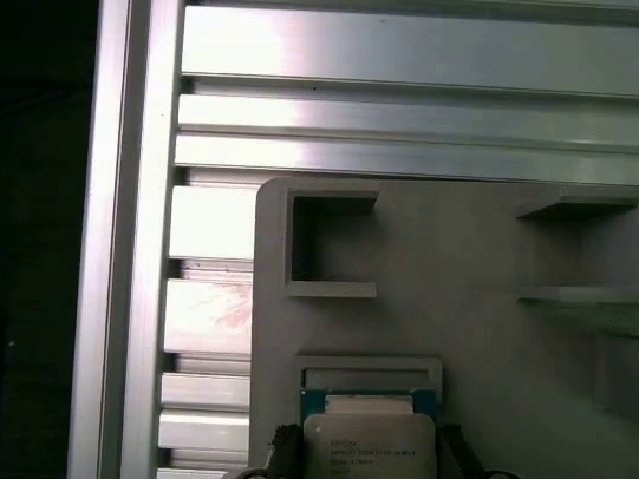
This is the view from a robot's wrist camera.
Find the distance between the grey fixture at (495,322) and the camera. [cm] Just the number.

18.7

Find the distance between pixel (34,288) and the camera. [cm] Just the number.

105.4

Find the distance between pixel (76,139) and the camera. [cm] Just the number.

107.5

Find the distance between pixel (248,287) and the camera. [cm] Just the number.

20.0

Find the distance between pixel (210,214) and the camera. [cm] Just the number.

20.3

